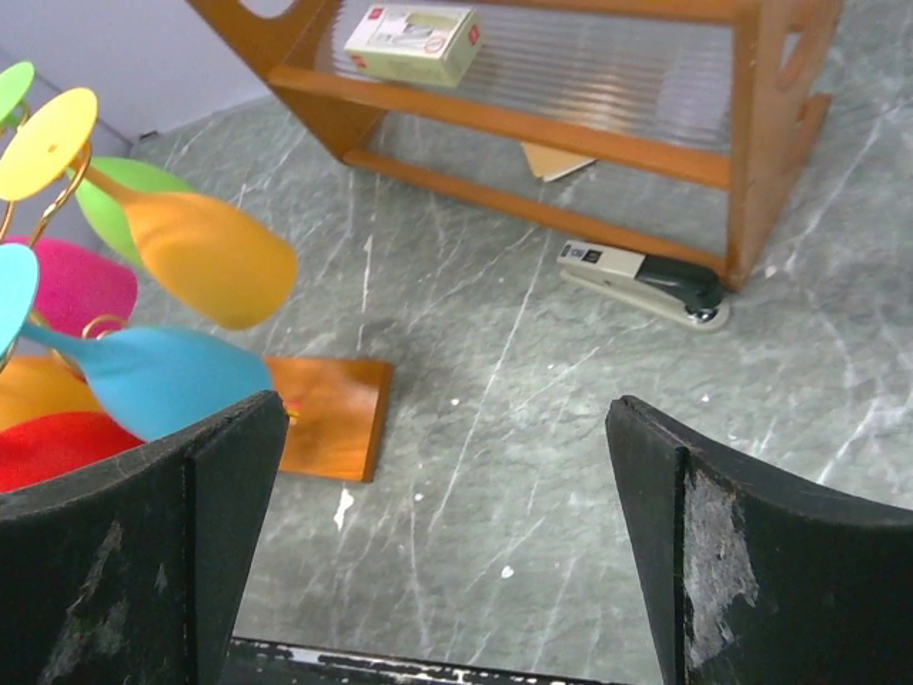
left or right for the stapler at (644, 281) right
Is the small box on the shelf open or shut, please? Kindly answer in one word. Shut
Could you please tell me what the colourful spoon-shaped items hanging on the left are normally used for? Stirring, scooping or serving food
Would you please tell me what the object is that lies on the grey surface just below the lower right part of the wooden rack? It is a stapler with a black and light grey body.
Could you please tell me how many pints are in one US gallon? Eight pints
